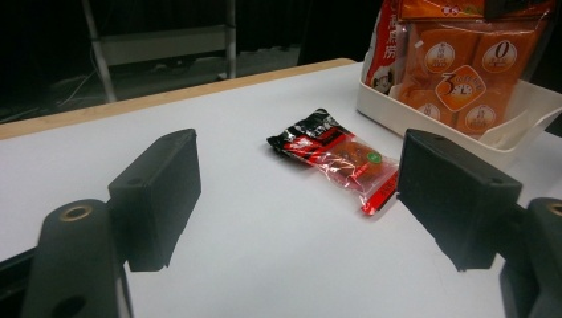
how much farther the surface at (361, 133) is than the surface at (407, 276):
17.7 centimeters.
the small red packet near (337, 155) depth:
33.8 centimeters.
